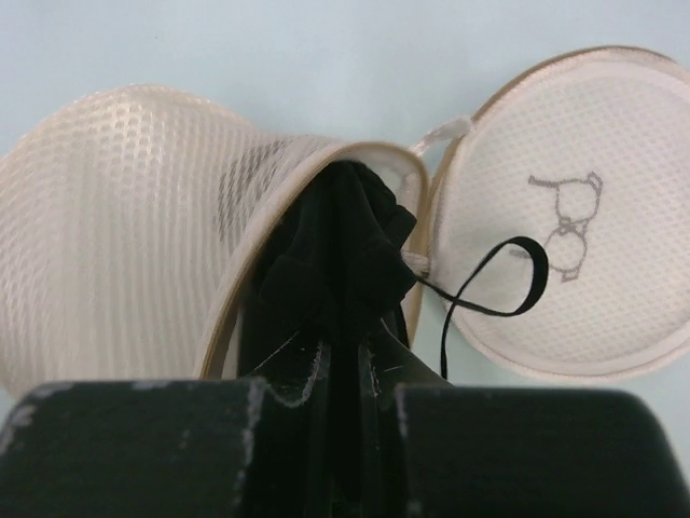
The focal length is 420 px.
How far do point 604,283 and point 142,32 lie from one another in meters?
0.35

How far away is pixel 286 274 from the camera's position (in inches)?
3.98

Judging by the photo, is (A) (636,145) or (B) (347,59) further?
(B) (347,59)

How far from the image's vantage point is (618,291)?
0.708 feet

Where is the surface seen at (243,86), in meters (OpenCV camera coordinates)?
(-0.073, -0.119, 0.285)

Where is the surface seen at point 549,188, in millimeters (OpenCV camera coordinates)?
(111, -41, 234)

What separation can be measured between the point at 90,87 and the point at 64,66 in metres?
0.03

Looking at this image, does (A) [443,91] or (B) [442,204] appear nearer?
(B) [442,204]

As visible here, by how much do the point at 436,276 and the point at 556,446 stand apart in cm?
20.7

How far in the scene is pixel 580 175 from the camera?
9.21 inches

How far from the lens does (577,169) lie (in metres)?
0.23

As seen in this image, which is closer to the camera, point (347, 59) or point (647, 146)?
point (647, 146)

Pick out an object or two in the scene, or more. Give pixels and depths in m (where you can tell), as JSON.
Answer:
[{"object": "black bra", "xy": [333, 247], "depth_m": 0.116}, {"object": "laundry bag", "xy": [119, 216]}, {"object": "small logo", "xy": [566, 220], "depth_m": 0.232}]

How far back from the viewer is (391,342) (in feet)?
0.33

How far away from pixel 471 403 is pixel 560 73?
255 mm

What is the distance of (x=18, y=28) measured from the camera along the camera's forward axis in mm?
325

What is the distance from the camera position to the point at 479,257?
9.00 inches

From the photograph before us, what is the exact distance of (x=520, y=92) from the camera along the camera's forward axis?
23.3 cm
